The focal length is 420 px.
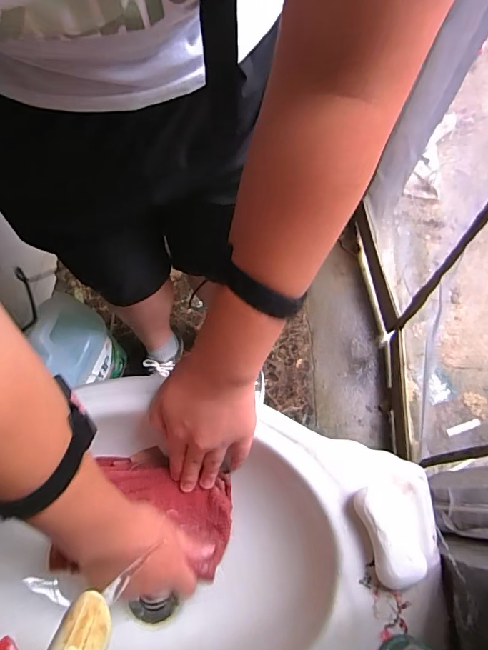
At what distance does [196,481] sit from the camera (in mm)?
496

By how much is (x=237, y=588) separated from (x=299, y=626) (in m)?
0.09

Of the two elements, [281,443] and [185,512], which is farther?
[185,512]

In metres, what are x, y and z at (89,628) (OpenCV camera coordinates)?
(-0.074, 0.146, 0.201)

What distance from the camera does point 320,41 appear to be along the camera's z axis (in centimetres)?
24.8

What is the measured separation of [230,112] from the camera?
45.2 cm

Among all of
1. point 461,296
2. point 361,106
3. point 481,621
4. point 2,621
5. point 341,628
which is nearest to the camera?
point 361,106

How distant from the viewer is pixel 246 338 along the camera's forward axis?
1.180 ft

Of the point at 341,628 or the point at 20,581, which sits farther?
the point at 20,581

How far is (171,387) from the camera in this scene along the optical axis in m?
0.42

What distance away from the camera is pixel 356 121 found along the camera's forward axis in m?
0.26

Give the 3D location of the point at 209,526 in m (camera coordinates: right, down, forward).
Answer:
(-0.040, 0.238, 0.495)

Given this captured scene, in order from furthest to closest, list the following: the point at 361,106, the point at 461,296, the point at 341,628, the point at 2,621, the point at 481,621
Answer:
1. the point at 461,296
2. the point at 2,621
3. the point at 341,628
4. the point at 481,621
5. the point at 361,106

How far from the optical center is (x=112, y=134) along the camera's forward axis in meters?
0.47

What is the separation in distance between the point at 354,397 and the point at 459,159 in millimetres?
1028

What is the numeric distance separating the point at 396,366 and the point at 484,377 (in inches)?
12.67

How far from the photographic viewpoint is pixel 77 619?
20.3 cm

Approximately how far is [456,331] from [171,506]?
1.14 m

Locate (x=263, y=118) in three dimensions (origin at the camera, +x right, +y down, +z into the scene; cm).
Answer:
(1.4, -14.7, 30.3)

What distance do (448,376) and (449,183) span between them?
2.376ft

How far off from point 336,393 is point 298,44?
40.01 inches

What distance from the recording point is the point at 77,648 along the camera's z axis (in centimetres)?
19.3
